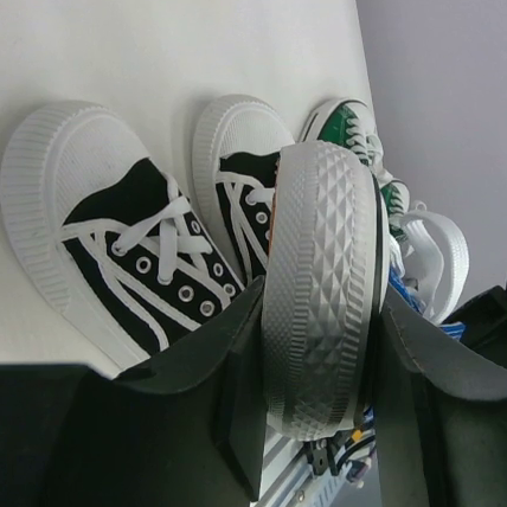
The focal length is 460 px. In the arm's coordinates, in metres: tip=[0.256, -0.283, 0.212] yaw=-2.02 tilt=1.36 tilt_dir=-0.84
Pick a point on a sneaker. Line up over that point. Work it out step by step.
Sneaker: at (109, 241)
Going straight down, the gripper lands at: (4, 311)
Error right in the image ≈ 0.025 m
Error up in the image ≈ 0.038 m
Image right, in the arm's axes = (cos(yaw), sin(yaw)) = (cos(-2.02), sin(-2.02)) = (-0.434, -0.901)
Image up, in the arm's axes = (-sin(yaw), cos(yaw)) = (0.901, -0.434)
Move = error right × image right + error up × image up = 0.025 × (-0.434, -0.901) + 0.038 × (0.901, -0.434) = (0.023, -0.039) m
Goal = tip + move = (0.256, -0.283) + (0.023, -0.039) = (0.279, -0.322) m
Distance to move = √(0.023² + (-0.039)²) = 0.045 m
Already lined up (within 0.02 m)? 0.045 ≥ 0.02, so no
